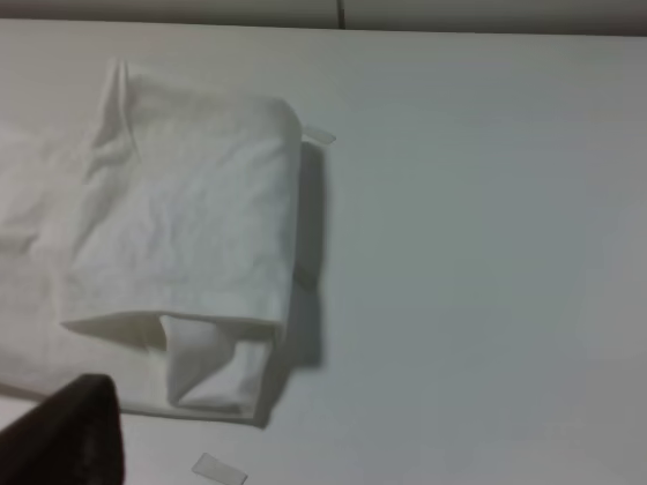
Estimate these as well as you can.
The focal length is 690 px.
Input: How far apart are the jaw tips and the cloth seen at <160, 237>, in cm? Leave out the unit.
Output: 35.5
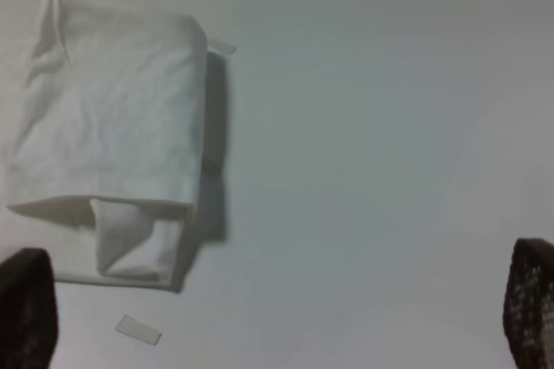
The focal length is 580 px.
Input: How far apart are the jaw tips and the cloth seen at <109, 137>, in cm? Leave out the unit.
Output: 34.4
